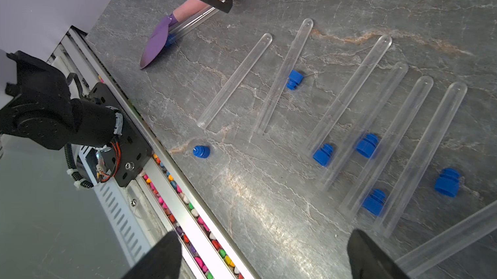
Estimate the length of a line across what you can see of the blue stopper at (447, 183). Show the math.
Physical size ~ 2.3 cm
Endpoints: (443, 194), (453, 169)
Apparent size = sqrt((453 - 443)**2 + (194 - 169)**2) = 27 px
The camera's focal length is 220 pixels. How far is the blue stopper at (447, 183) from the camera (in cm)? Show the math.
Depth = focal length * physical size / apparent size = 220 * 2.3 / 27 = 18.7 cm
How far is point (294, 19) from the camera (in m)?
0.29
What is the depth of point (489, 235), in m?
0.18
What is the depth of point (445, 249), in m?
0.19
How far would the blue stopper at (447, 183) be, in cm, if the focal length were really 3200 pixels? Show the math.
Depth = focal length * physical size / apparent size = 3200 * 2.3 / 27 = 272.6 cm
